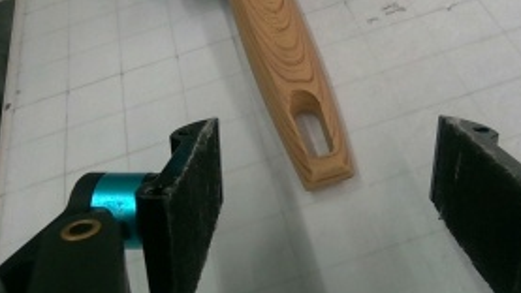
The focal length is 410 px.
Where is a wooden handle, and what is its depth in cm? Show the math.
Location: (273, 29)
Edge pixels: (248, 59), (310, 37)
Size in pixels = √((310 − 248)² + (59 − 37)²) = 66 px
True size ≈ 2.2 cm
Depth = focal length × true size / size in pixels = 410 × 2.2 / 66 = 13.7 cm
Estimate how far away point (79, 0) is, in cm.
19.6
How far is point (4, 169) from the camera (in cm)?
15.2
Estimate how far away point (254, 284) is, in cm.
11.7
